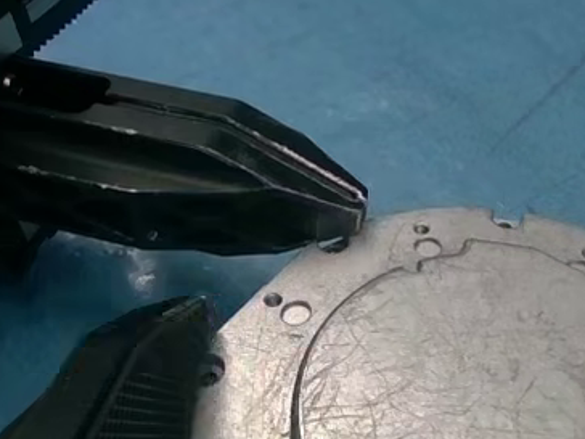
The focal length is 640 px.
What's the depth of the spot at column 547, row 63 in this frame?
Answer:
approx. 8.1 in
Tell me the distance between the camera and the lid at column 497, row 420.
Answer:
approx. 3.2 in
Depth reading at the spot at column 198, row 415?
Answer:
approx. 3.7 in
Let me know the depth of the spot at column 579, row 362.
Answer:
approx. 3.4 in
